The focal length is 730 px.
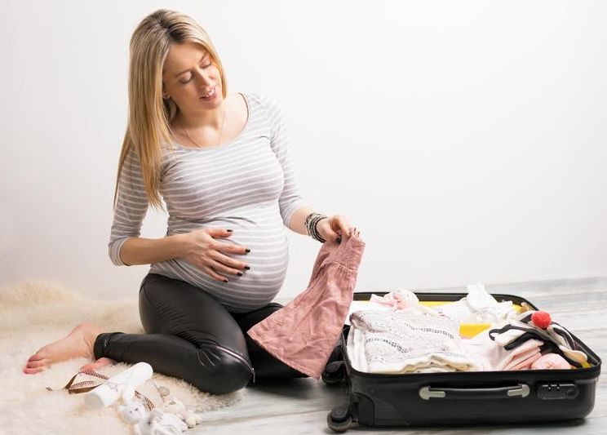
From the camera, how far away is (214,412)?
6.02 feet

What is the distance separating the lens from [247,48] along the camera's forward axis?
291cm

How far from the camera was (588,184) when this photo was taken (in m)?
3.22

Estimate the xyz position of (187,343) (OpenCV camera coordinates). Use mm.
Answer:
(-304, 328, 1906)

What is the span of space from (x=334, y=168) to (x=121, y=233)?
114 centimetres

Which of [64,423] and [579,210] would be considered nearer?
[64,423]

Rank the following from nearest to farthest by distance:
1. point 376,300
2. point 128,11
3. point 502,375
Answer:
point 502,375 → point 376,300 → point 128,11

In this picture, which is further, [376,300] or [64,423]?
[376,300]

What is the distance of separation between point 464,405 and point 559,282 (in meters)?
1.69

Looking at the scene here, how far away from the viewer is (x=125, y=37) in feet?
9.29

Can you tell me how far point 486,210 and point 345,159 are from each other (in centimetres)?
67

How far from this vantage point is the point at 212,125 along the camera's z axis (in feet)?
6.94

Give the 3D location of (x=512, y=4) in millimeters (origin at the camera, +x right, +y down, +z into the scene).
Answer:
(874, -889, 3045)

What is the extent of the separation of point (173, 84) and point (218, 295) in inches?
23.5

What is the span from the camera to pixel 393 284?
3.16 metres

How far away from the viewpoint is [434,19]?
9.87 ft

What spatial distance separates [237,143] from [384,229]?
120 cm

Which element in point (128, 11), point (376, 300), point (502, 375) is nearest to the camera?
point (502, 375)

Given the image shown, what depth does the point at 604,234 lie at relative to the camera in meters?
3.25

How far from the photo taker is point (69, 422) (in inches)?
66.2

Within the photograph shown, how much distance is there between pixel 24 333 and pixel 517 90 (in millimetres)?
2179

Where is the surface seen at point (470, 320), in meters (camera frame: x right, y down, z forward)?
(0.49, 0.30, 2.14)

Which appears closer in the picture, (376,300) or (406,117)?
(376,300)
